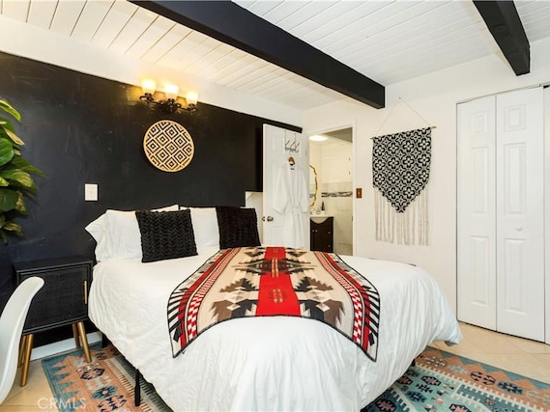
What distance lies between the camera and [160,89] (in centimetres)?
303

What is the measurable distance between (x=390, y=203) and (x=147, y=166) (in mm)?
2554

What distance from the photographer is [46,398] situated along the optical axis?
186 centimetres

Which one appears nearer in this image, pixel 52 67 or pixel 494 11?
pixel 494 11

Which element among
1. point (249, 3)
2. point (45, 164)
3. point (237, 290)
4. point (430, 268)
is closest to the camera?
point (237, 290)

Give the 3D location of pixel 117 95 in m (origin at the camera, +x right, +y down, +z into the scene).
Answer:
(-1.39, -0.98, 2.80)

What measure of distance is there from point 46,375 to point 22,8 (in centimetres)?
250

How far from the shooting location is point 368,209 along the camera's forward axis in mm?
3683

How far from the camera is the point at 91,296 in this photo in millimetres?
2300

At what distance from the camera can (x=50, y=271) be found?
214 cm

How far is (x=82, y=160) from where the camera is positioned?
261 centimetres

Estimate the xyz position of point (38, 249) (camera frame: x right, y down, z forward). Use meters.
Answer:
(-1.78, 0.33, 2.39)

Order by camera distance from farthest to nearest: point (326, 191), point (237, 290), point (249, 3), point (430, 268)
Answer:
point (326, 191) > point (430, 268) > point (249, 3) > point (237, 290)

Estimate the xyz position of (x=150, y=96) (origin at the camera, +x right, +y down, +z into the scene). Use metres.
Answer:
(-1.14, -1.00, 2.88)

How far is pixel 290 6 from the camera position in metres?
2.07

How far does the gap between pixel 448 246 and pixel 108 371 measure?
3.08 m

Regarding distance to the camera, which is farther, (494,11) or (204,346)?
(494,11)

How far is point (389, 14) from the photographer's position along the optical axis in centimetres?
216

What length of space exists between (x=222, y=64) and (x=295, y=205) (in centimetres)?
186

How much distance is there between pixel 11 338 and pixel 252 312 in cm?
88

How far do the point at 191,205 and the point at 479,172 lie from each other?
2818mm

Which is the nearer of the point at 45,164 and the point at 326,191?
the point at 45,164

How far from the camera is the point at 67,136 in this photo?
254cm
